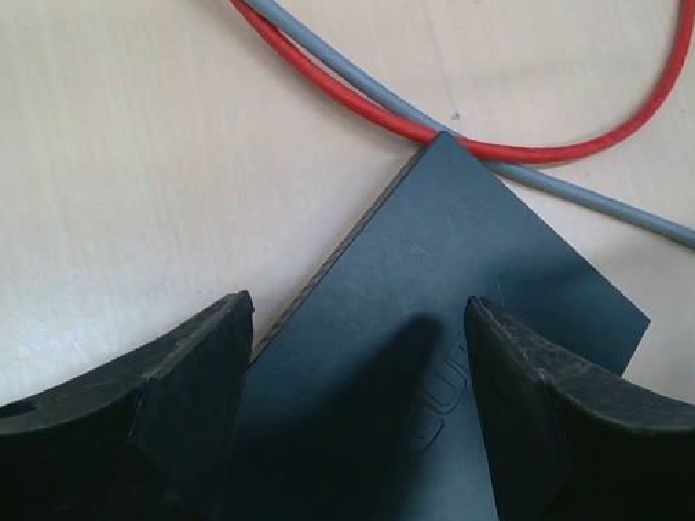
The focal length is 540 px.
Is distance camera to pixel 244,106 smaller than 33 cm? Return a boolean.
true
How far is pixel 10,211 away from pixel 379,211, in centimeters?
10.5 cm
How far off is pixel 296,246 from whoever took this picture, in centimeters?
17.7 cm
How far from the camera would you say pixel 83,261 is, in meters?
0.160 m
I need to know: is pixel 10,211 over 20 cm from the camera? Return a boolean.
false
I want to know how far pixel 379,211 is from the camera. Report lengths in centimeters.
16.3 cm
